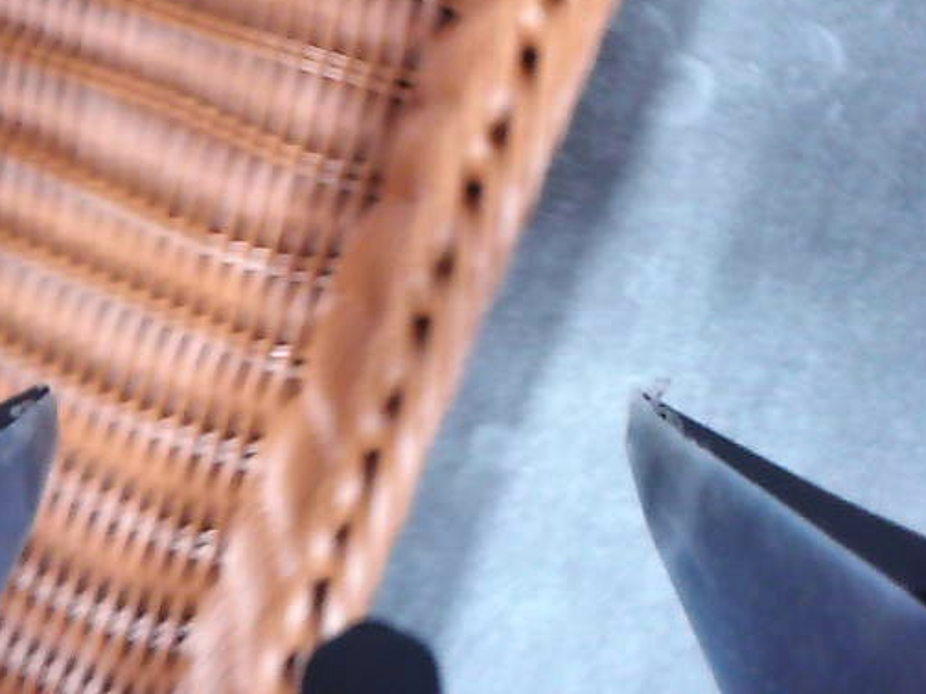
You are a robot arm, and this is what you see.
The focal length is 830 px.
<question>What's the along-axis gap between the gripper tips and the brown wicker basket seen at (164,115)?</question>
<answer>~3.1 in</answer>
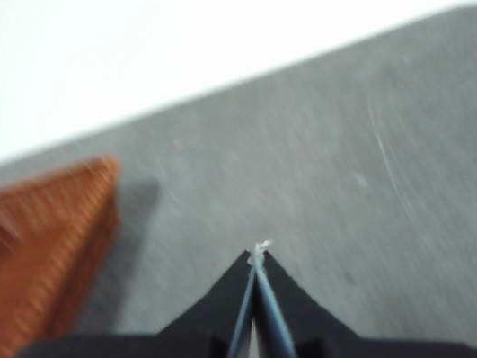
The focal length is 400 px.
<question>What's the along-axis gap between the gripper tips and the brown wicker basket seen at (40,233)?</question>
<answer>~12.7 in</answer>
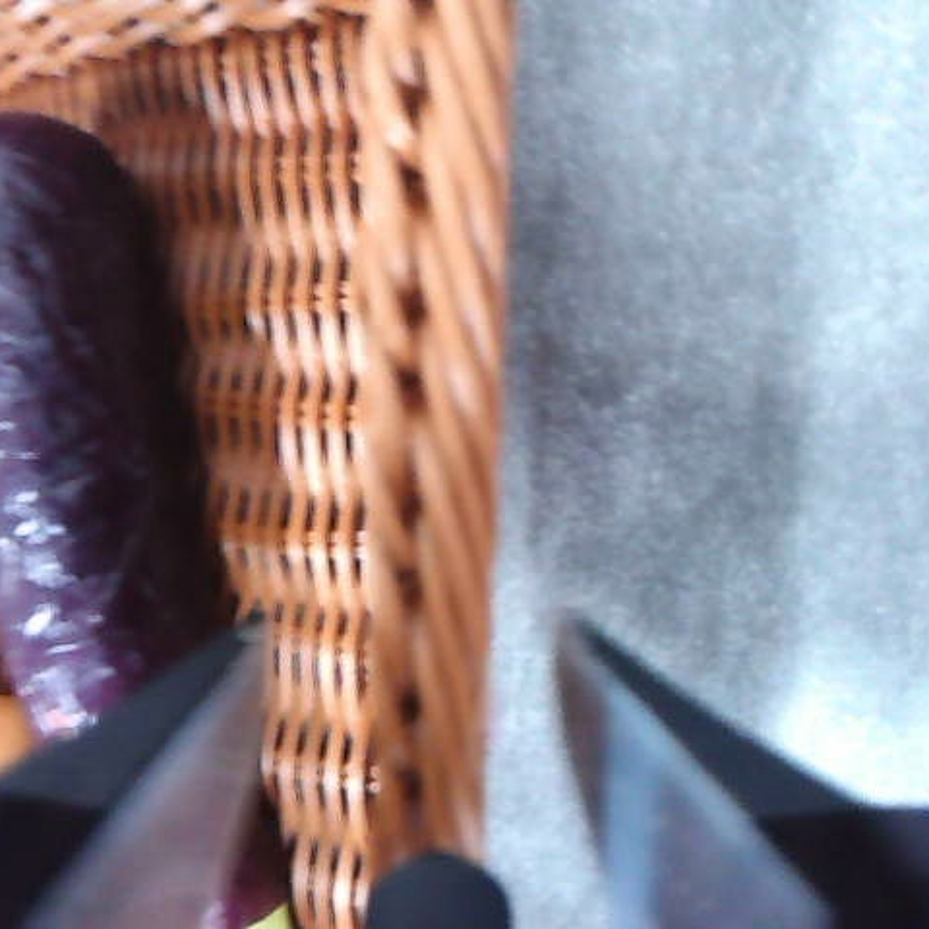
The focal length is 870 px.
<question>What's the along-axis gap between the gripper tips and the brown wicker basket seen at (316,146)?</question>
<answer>~1.6 in</answer>
